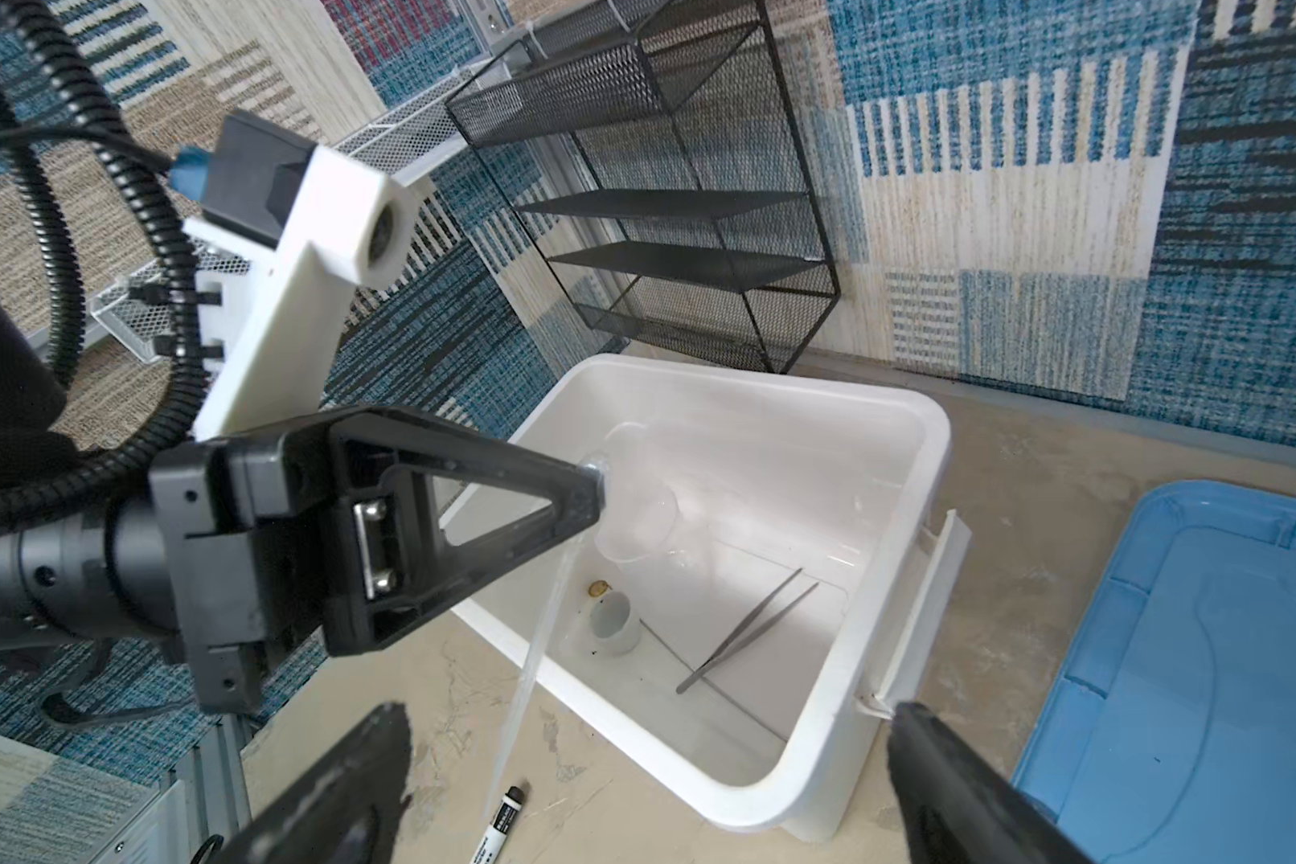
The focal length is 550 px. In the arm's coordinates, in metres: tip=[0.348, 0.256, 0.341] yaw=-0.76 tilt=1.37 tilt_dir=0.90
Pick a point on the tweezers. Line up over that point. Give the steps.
Tweezers: at (719, 657)
Going straight down, the gripper lands: below the image
Error right in the image ≈ -0.067 m
Error up in the image ≈ 0.192 m
Image right, in the arm's axes = (cos(yaw), sin(yaw)) = (cos(-0.76), sin(-0.76)) = (0.725, -0.689)
Image up, in the arm's axes = (-sin(yaw), cos(yaw)) = (0.689, 0.725)
Move = error right × image right + error up × image up = -0.067 × (0.725, -0.689) + 0.192 × (0.689, 0.725) = (0.084, 0.185) m
Target = tip + move = (0.348, 0.256) + (0.084, 0.185) = (0.432, 0.441) m
Length of the move = √(0.084² + 0.185²) = 0.203 m
Lined up already (within 0.02 m)? 0.203 ≥ 0.02, so no
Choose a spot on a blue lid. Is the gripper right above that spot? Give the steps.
Blue lid: at (1224, 761)
Going straight down, the gripper lands: below the image
Error right in the image ≈ 0.200 m
Error up in the image ≈ 0.076 m
Image right, in the arm's axes = (cos(yaw), sin(yaw)) = (cos(-0.76), sin(-0.76)) = (0.725, -0.689)
Image up, in the arm's axes = (-sin(yaw), cos(yaw)) = (0.689, 0.725)
Move = error right × image right + error up × image up = 0.200 × (0.725, -0.689) + 0.076 × (0.689, 0.725) = (0.197, -0.083) m
Target = tip + move = (0.348, 0.256) + (0.197, -0.083) = (0.545, 0.173) m
Length of the move = √(0.197² + (-0.083)²) = 0.214 m
Lined up (within 0.02 m)? 0.214 ≥ 0.02, so no
